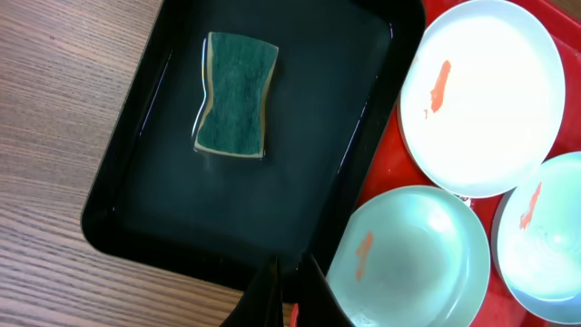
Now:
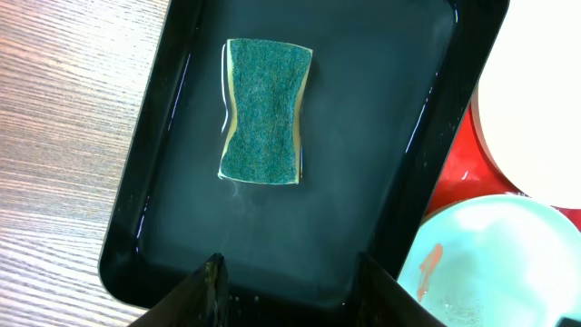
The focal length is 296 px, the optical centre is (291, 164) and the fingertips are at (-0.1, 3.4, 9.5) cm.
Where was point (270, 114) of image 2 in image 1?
[242, 96]
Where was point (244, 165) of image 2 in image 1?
[217, 137]
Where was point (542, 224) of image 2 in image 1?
[449, 211]
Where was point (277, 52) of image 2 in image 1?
[250, 46]
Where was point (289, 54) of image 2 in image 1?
[259, 49]
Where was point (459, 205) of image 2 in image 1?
[387, 194]
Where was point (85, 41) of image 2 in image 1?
[78, 22]
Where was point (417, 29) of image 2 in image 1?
[362, 40]
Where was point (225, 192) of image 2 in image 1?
[199, 163]
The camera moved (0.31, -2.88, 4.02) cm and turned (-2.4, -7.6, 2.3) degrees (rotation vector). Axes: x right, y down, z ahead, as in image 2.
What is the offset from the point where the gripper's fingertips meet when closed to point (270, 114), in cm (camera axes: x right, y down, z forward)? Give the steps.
In image 1: (242, 96)
Lens distortion: small
Corrected for the turn = (242, 96) rotated by (2.4, 7.6, -2.3) degrees = (278, 85)
Shift in y = 85 - 114 = -29 px
Pixels from centre = 85 - 164 = -79 px
Depth = (focal length * move down - pixels from centre * move ahead) / shift = (296 * (-2.88) - (-79) * 4.02) / (-29) = (-852.48 - (-317.58)) / (-29) = -534.9 / (-29) = 18.4 cm
Right of the camera = (x - centre x) * depth / focal length = (270 - 291) * 18.4 / 296 = -1.3 cm
Down from the camera = (y - centre y) * depth / focal length = (114 - 164) * 18.4 / 296 = -3.1 cm
From the fingertips = (right, down, depth) - fingertips = (-1.3, -3.1, 18.4) - (-0.1, 3.4, 9.5) = (-1.2, -6.5, 8.9) cm
Between the fingers? no
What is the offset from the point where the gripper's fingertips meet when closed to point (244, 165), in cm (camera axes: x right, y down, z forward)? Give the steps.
In image 1: (217, 137)
Lens distortion: small
Corrected for the turn = (217, 137) rotated by (2.4, 7.6, -2.3) degrees = (256, 127)
Shift in y = 127 - 165 = -38 px
Pixels from centre = 127 - 164 = -37 px
Depth = (focal length * move down - pixels from centre * move ahead) / shift = (296 * (-2.88) - (-37) * 4.02) / (-38) = (-852.48 - (-148.74)) / (-38) = -703.74 / (-38) = 18.5 cm
Right of the camera = (x - centre x) * depth / focal length = (244 - 291) * 18.5 / 296 = -2.9 cm
Down from the camera = (y - centre y) * depth / focal length = (165 - 164) * 18.5 / 296 = 0.1 cm
From the fingertips = (right, down, depth) - fingertips = (-2.9, 0.1, 18.5) - (-0.1, 3.4, 9.5) = (-2.8, -3.3, 9.0) cm
Between the fingers? no
